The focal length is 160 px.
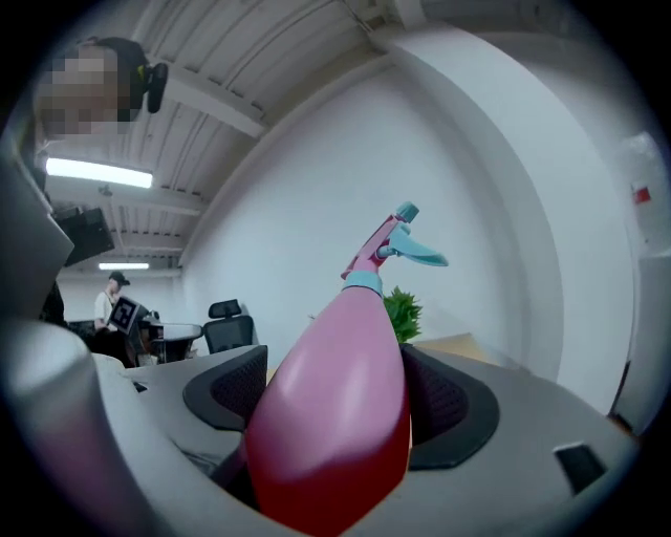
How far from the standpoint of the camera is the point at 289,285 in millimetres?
1358

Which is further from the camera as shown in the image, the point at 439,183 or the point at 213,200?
the point at 213,200

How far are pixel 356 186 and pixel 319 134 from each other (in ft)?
2.546

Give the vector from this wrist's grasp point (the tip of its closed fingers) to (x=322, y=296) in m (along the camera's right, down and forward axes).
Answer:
(-0.081, 0.158, 1.088)

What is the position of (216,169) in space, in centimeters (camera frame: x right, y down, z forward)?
(-210.3, -178.3, 216.4)

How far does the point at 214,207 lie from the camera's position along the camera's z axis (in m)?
2.333

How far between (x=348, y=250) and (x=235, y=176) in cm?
220.2

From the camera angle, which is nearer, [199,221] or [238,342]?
[238,342]

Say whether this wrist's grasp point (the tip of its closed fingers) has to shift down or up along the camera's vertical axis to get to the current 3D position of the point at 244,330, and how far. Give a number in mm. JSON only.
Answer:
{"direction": "down", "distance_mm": 591}

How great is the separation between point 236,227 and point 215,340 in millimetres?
1408

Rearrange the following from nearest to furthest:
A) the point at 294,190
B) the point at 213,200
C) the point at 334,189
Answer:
the point at 334,189
the point at 294,190
the point at 213,200

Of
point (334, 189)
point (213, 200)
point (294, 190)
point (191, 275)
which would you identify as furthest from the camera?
point (191, 275)

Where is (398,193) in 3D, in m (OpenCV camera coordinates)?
(0.429, -0.497, 0.942)

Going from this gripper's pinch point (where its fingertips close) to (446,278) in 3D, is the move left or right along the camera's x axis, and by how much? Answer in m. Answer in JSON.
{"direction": "right", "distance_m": 0.662}

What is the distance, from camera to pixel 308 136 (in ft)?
4.327

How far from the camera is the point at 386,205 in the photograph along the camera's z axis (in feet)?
3.222

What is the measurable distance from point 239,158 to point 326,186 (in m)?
1.731

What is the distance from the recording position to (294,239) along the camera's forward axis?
4.440 ft

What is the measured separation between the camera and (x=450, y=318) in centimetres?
78.3

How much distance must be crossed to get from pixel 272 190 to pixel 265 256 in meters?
0.721

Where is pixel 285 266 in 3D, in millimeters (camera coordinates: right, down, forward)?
(-435, -16, 1390)

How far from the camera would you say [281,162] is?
149.2cm

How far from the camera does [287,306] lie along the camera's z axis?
136.0 centimetres

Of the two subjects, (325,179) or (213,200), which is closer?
(325,179)

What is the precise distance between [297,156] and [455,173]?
1.402 meters

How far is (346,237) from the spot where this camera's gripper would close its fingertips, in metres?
1.053

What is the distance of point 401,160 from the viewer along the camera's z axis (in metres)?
0.923
